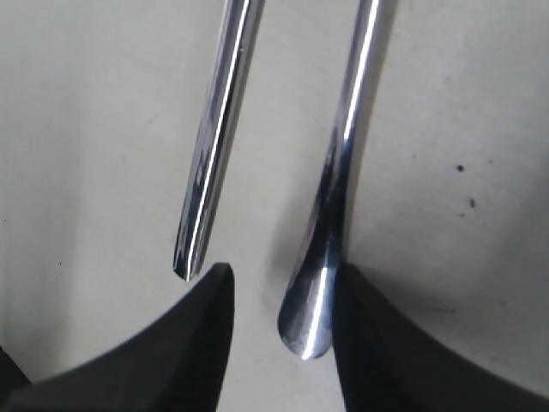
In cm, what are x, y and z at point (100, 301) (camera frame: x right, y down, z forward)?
(-7.8, 5.1, 19.2)

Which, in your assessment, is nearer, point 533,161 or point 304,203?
point 533,161

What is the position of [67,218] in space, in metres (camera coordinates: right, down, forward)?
(-0.092, 0.013, 0.190)

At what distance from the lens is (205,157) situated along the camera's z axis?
0.440 feet

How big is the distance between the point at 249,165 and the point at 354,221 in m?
0.036

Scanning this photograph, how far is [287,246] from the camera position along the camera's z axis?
0.125m

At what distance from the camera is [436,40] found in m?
0.089

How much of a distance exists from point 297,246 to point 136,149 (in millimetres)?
71

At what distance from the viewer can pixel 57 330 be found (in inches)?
8.82

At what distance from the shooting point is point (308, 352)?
0.128 meters

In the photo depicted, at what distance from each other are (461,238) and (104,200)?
0.134 metres

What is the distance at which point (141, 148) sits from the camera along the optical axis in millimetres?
151

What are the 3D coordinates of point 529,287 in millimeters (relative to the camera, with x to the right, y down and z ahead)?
(54, 21, 90)

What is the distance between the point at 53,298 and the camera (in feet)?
0.712

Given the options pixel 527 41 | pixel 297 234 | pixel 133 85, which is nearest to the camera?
pixel 527 41

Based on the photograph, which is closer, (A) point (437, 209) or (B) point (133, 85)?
(A) point (437, 209)

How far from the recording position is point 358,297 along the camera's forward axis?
0.096 m

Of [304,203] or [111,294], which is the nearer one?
[304,203]

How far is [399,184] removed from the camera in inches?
3.96

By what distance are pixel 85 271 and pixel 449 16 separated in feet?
0.579

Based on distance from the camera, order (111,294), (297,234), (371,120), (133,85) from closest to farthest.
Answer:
(371,120) < (297,234) < (133,85) < (111,294)

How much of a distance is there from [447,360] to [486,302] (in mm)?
31

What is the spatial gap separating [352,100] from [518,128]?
36mm
